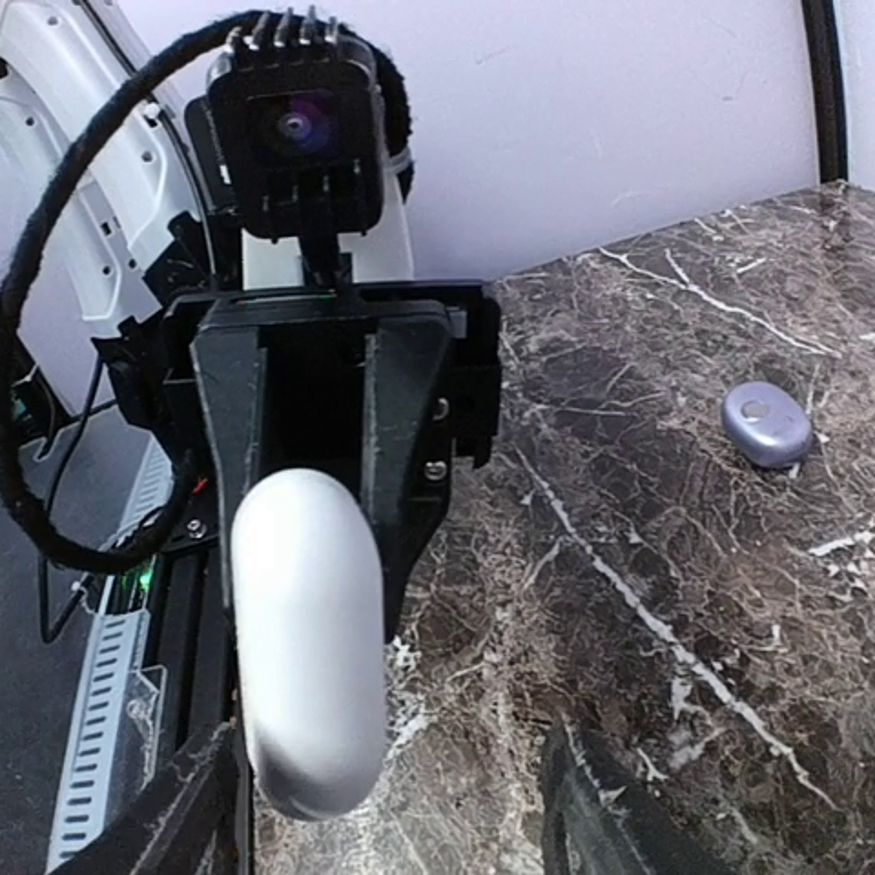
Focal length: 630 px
claw alignment to the case near column 305, row 638 ... 1.3 cm to the left, 1.9 cm up
the case near column 305, row 638 along-axis offset from the jaw tips ... 0.9 cm
